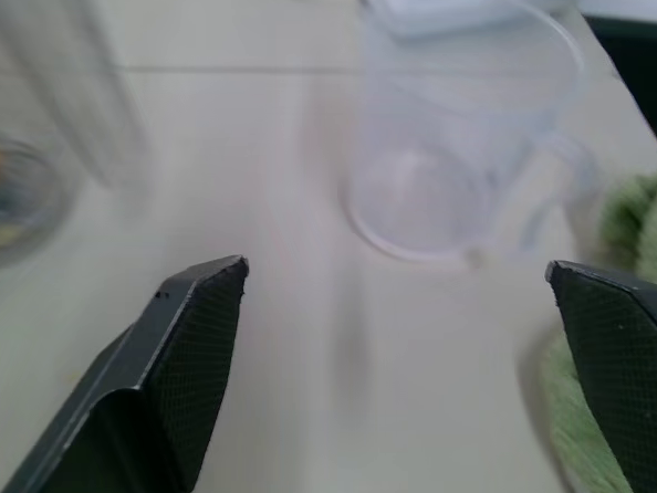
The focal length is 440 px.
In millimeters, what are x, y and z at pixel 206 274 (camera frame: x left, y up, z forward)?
(22, -5, 80)

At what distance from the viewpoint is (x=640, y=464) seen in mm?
67

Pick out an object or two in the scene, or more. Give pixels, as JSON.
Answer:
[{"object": "small clear cup", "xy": [460, 151]}]

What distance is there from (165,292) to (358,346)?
15.1 cm

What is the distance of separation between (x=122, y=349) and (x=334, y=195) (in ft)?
0.692

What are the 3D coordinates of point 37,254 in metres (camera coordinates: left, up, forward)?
(0.153, -0.004, 0.228)

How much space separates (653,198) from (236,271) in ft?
0.751

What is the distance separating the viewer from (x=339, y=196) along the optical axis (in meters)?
0.264

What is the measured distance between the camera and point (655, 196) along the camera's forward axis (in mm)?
221

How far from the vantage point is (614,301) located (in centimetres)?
7.5

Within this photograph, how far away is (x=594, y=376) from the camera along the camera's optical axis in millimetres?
81

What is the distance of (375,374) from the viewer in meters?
0.204

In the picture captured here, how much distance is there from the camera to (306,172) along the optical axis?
0.895 feet

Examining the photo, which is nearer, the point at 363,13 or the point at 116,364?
the point at 116,364

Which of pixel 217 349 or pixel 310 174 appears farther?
pixel 310 174

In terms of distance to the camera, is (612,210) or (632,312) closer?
(632,312)

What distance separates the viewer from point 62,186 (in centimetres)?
25.5

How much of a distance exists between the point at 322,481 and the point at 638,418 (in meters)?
0.139
